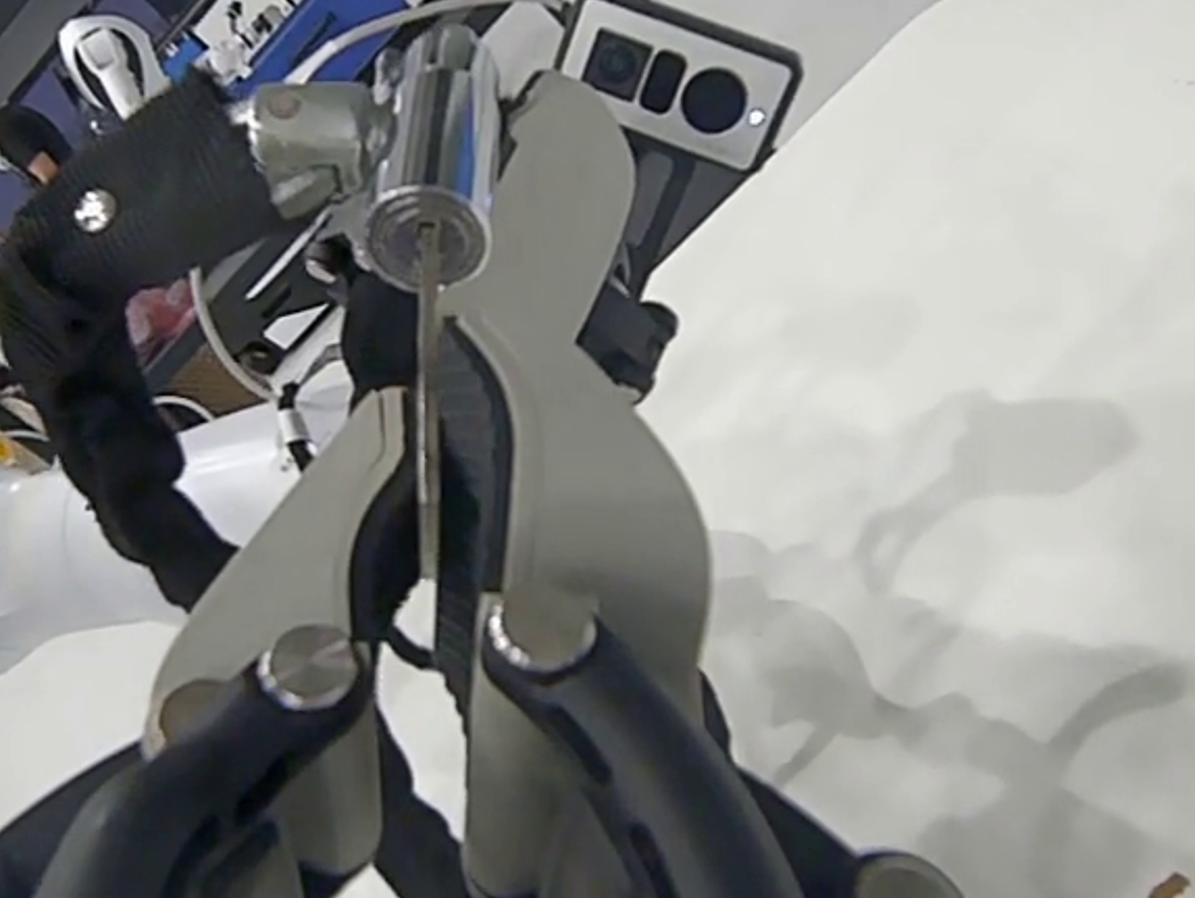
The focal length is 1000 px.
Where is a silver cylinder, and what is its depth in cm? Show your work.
Position in the image: (440, 165)
Opposite edges: (385, 153), (497, 165)
Size in the image = √((497 - 385)² + (165 - 153)²) = 113 px
Physical size ≈ 1.6 cm
Depth = focal length × physical size / size in the image = 1000 × 1.6 / 113 = 14.2 cm
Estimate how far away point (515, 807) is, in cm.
8.8
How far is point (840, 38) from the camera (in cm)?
222.0
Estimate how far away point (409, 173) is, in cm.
14.0
